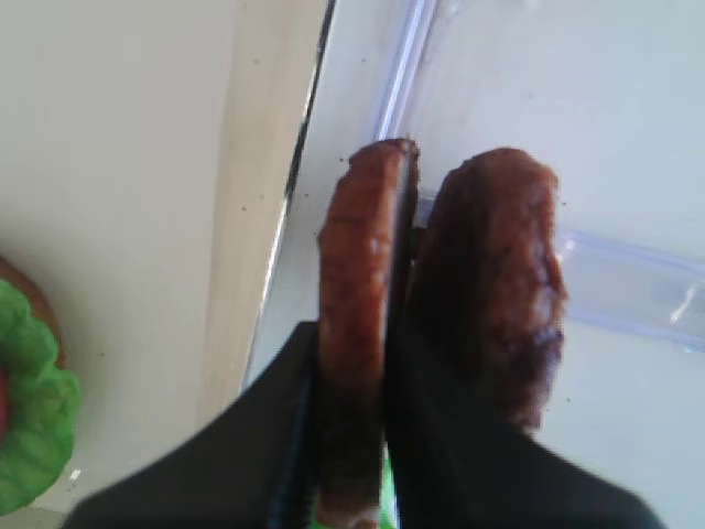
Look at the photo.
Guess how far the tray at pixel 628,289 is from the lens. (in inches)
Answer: approximately 7.9 inches
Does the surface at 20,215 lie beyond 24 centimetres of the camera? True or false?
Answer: false
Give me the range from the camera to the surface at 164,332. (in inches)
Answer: approximately 8.0 inches
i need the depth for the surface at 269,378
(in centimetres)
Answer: approximately 9.1 centimetres
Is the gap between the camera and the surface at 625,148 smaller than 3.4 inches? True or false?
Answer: false
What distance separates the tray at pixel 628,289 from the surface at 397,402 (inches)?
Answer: approximately 5.5 inches
